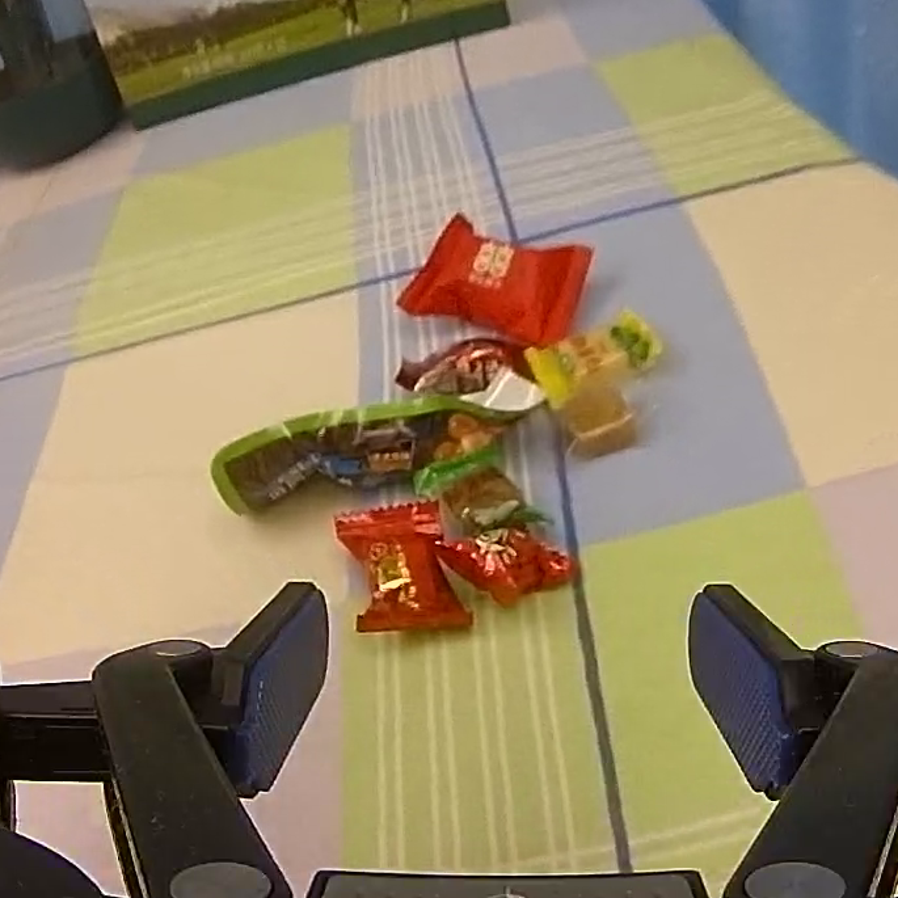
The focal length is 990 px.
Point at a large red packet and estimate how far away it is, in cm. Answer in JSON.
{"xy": [511, 287], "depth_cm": 38.0}
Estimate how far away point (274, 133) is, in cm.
58.6
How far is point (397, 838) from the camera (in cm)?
23.9
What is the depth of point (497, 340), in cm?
39.0
